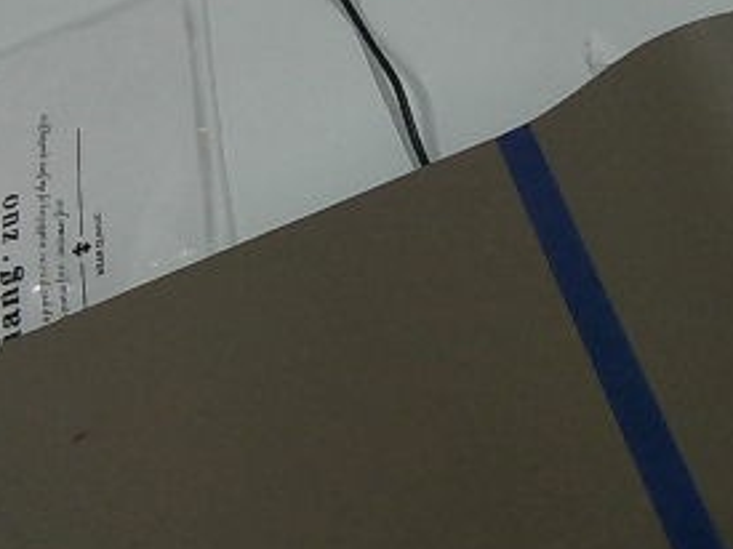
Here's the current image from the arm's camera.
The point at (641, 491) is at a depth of 271 millimeters.
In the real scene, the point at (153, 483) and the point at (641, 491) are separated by 121 millimeters, point to point.
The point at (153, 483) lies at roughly 315 millimeters from the camera.
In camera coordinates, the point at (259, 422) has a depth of 313 millimeters.
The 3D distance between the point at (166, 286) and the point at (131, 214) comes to 166 millimeters.
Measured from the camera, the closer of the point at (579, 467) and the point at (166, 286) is the point at (579, 467).
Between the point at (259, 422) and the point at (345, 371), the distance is 25 millimeters.
